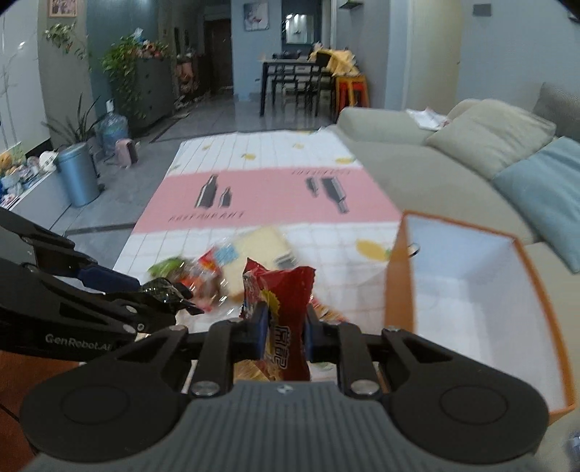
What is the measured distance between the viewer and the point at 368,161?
0.826 metres

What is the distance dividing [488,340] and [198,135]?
285.7cm

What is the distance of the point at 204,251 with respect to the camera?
0.472 metres

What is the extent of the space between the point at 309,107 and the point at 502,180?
342.5 cm

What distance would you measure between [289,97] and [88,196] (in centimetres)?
394.7

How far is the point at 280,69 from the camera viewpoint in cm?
324.1

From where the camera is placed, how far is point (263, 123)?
289.6 cm

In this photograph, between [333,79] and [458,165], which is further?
[333,79]

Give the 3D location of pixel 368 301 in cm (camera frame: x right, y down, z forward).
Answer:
(12.0, 8.2, 38.4)

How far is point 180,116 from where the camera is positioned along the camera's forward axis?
135.35 inches

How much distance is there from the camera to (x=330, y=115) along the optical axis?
10.511 feet

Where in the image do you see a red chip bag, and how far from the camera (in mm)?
[286, 309], 121 mm

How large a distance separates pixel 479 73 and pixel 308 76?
2599 millimetres

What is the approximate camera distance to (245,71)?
4132 mm

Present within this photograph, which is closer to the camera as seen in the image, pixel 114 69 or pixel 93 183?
pixel 93 183

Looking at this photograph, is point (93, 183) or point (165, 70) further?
point (165, 70)

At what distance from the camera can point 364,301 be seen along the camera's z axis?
386mm

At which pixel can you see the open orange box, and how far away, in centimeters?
(468,291), 38.5 centimeters

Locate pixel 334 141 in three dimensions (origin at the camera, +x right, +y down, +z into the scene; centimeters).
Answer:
(18.2, -39.6, 97.5)
